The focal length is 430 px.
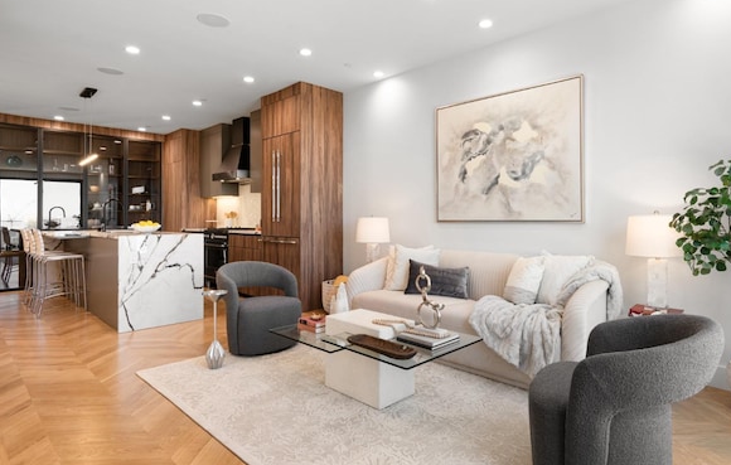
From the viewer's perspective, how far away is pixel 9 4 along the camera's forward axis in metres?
3.47

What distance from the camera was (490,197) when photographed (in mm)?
4182

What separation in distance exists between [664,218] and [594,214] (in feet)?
2.18

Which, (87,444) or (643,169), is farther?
(643,169)

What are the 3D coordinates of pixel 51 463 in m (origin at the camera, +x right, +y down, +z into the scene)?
(-1.49, 1.09, 2.06)

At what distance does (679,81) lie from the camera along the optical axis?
3.12m

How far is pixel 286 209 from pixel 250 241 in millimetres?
1019

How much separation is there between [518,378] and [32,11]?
4.74m

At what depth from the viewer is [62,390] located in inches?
116

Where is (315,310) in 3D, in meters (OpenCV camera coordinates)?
(-0.62, 0.98, 5.41)

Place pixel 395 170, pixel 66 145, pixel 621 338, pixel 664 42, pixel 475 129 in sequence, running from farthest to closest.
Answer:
pixel 66 145, pixel 395 170, pixel 475 129, pixel 664 42, pixel 621 338

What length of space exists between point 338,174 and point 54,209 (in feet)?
17.5

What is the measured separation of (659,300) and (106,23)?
4949 millimetres

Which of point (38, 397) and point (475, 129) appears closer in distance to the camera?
point (38, 397)

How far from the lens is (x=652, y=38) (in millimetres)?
3240

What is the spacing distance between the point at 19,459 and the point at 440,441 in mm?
2052

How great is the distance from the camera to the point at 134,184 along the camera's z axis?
28.2 ft

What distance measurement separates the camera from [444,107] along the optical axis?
458cm

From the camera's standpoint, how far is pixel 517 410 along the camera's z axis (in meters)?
2.59

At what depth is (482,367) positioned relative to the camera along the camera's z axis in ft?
10.2

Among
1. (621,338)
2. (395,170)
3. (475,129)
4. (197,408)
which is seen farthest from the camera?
(395,170)

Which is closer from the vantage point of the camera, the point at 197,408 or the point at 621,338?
the point at 621,338

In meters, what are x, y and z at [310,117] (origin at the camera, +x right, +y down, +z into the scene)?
(-0.68, -1.43, 5.41)
